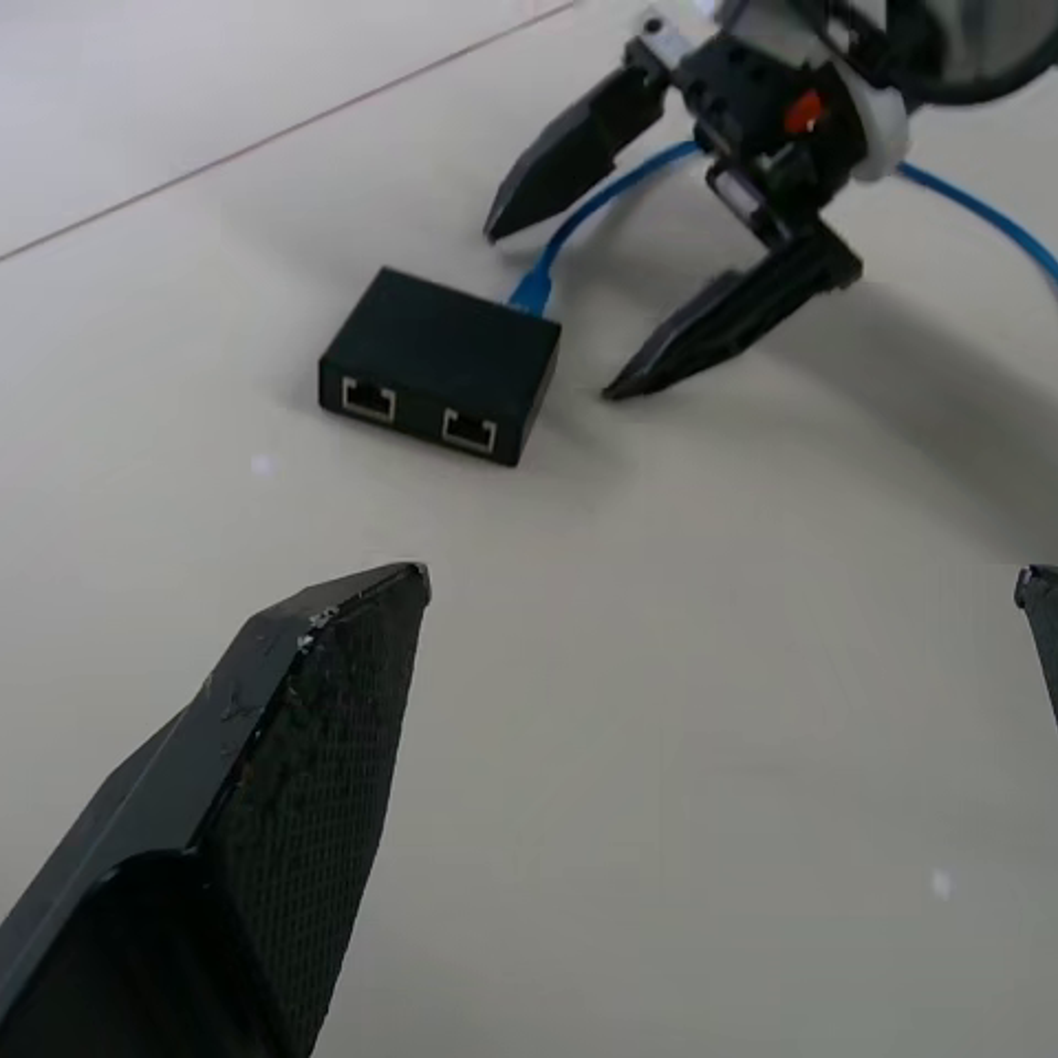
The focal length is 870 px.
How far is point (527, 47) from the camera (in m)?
0.38
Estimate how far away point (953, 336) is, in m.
0.31
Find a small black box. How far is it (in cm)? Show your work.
Pixel: (430, 362)
Edge pixels: (338, 333), (542, 397)
Apparent size = sqrt((542 - 338)^2 + (397 - 333)^2) = 214 px
True size: about 5.5 cm
Depth = focal length * true size / apparent size = 870 * 5.5 / 214 = 22.4 cm
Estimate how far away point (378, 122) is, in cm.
30.9
